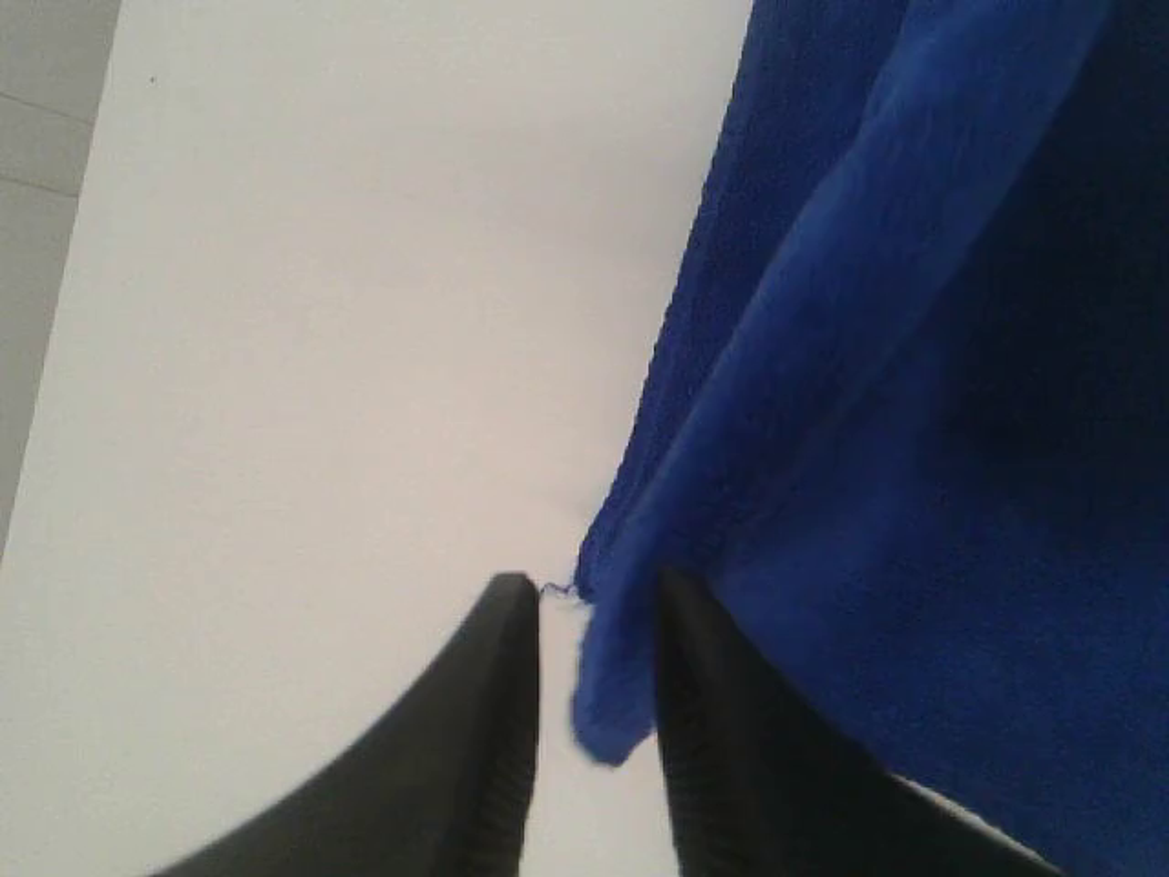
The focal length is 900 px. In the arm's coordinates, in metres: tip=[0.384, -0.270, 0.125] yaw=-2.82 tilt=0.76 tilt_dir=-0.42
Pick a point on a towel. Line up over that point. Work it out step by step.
Towel: pixel (912, 457)
Spot straight below the gripper: (819, 593)
Error right in the picture ≈ 0.020 m
Error up in the picture ≈ 0.027 m
Picture right, in the arm's axes = (cos(yaw), sin(yaw)) = (cos(-2.82), sin(-2.82)) = (-0.949, -0.316)
Picture up, in the arm's axes = (-sin(yaw), cos(yaw)) = (0.316, -0.949)
Move = error right × picture right + error up × picture up = 0.020 × (-0.949, -0.316) + 0.027 × (0.316, -0.949) = (-0.010, -0.032) m
Target = tip + move = (0.384, -0.270) + (-0.010, -0.032) = (0.374, -0.302) m
Length of the move = √((-0.010)² + (-0.032)²) = 0.034 m
Already lined up (within 0.02 m)? 0.034 ≥ 0.02, so no
